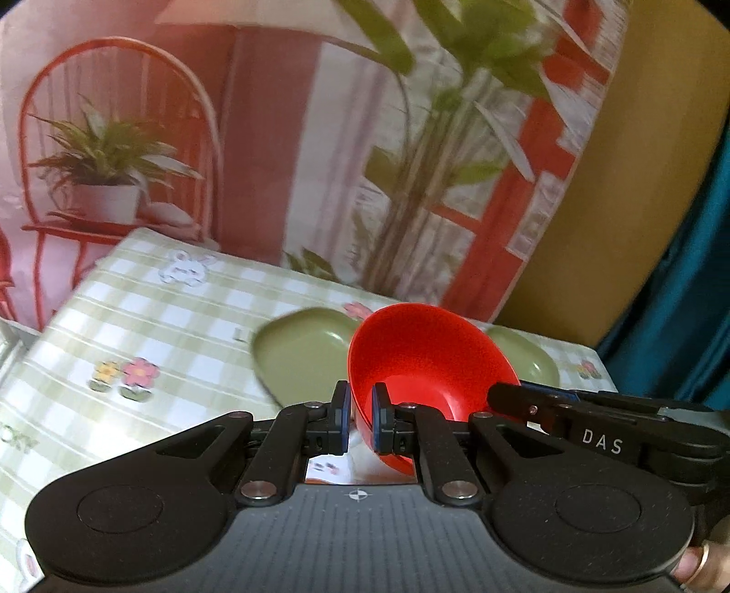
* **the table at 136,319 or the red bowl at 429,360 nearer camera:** the red bowl
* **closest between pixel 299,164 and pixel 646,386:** pixel 299,164
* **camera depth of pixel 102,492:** 1.8 inches
